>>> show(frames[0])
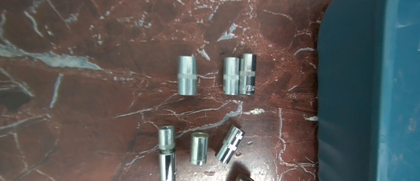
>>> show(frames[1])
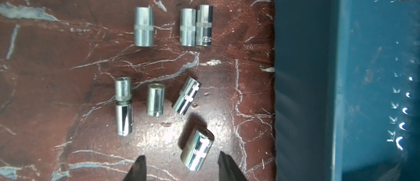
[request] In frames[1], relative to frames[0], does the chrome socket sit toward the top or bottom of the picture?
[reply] top
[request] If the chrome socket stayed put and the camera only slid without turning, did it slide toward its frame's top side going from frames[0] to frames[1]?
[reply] no
